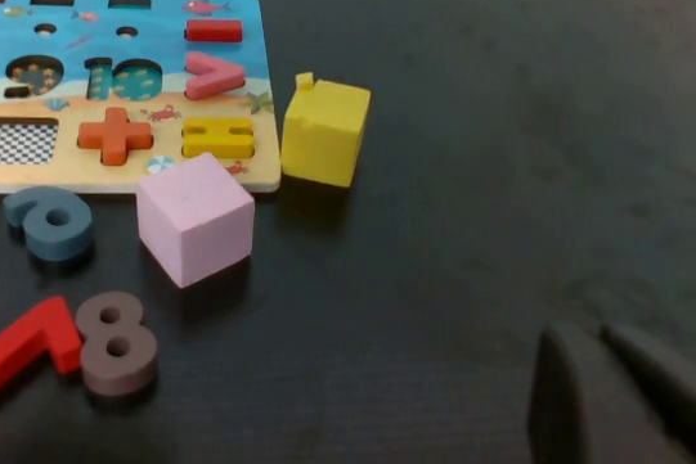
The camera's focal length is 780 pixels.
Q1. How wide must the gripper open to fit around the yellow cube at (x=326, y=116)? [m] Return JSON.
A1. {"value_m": 0.032}

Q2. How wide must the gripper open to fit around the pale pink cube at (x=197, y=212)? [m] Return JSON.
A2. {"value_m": 0.045}

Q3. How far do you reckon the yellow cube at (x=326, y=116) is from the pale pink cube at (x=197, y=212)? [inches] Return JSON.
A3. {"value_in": 3.1}

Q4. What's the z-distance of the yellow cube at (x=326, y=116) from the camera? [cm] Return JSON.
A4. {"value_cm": 31.9}

